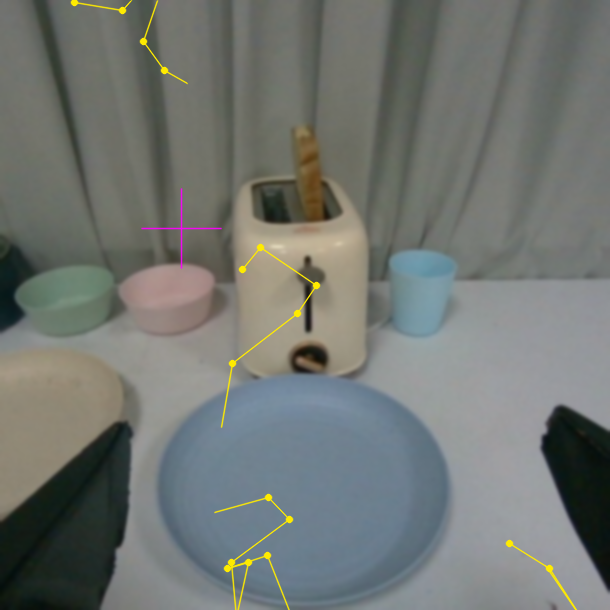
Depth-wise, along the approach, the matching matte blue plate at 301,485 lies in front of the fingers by 207 mm.
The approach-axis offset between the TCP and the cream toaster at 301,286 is 339 mm.
